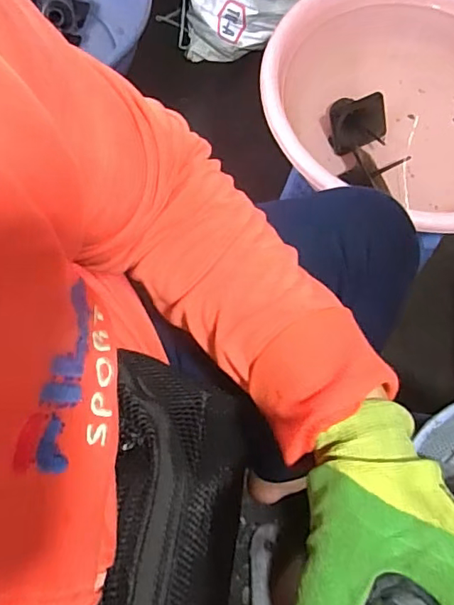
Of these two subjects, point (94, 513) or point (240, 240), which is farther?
point (240, 240)

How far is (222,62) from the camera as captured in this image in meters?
1.32

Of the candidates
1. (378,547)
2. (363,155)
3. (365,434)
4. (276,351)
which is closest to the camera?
(378,547)

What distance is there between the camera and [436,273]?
114.1cm

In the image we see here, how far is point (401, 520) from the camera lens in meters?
0.23

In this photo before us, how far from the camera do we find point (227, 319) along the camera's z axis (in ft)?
0.98

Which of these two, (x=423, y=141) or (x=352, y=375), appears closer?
(x=352, y=375)

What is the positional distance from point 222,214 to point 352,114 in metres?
0.51

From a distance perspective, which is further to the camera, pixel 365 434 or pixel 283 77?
pixel 283 77

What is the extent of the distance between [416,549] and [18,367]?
0.17m

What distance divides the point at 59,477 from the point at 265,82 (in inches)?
22.12

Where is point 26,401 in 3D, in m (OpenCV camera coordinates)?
(-0.070, 0.033, 0.194)

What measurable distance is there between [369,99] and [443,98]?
5.54 inches

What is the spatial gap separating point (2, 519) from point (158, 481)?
0.12 meters

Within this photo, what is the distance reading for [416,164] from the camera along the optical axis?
76.2cm

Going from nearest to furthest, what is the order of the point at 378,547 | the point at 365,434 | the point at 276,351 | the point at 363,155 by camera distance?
the point at 378,547 → the point at 365,434 → the point at 276,351 → the point at 363,155

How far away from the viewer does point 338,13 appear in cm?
72.6

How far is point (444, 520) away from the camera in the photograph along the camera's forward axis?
236mm

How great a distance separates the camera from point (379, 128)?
0.72 meters

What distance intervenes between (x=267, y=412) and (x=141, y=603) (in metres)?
0.11

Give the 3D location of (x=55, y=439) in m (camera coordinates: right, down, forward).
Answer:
(-0.065, 0.050, 0.212)

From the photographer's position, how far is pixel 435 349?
1.14 metres

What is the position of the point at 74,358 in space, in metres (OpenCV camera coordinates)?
(-0.061, 0.021, 0.218)
